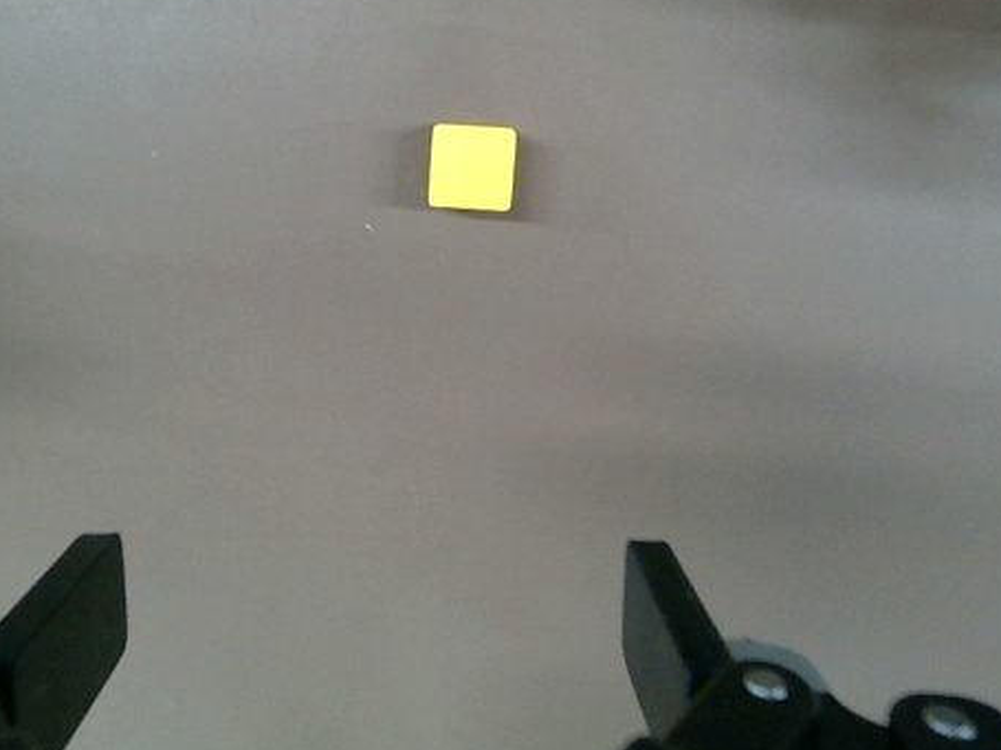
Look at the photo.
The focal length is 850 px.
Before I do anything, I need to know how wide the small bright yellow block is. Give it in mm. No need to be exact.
49 millimeters
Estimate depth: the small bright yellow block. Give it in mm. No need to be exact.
518 millimeters
